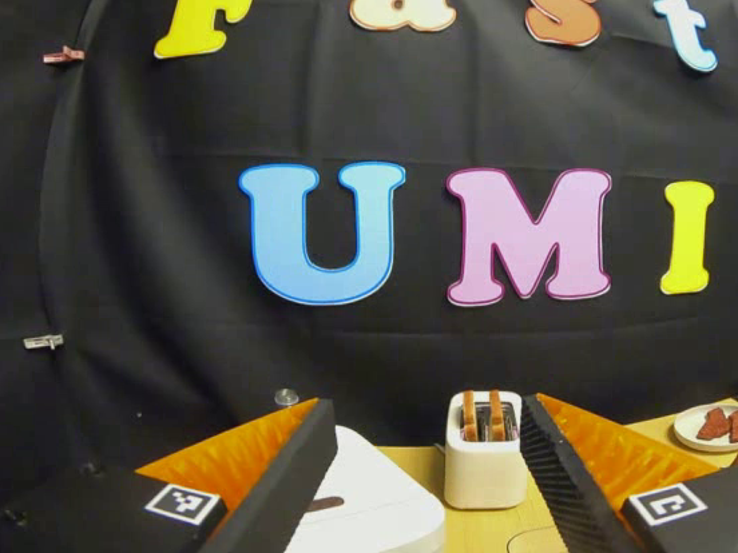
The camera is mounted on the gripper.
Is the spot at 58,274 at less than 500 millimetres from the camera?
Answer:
No
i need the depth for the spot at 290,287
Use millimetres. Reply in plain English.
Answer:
The range from the camera to the spot at 290,287 is 833 millimetres.
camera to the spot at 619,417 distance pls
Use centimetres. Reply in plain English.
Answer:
The camera sees the spot at 619,417 at a depth of 82.9 centimetres.
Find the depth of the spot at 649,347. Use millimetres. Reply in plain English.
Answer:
The spot at 649,347 lies at roughly 802 millimetres from the camera.
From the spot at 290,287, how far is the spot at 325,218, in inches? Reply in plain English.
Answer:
distance from the spot at 290,287 to the spot at 325,218 is roughly 6.7 inches
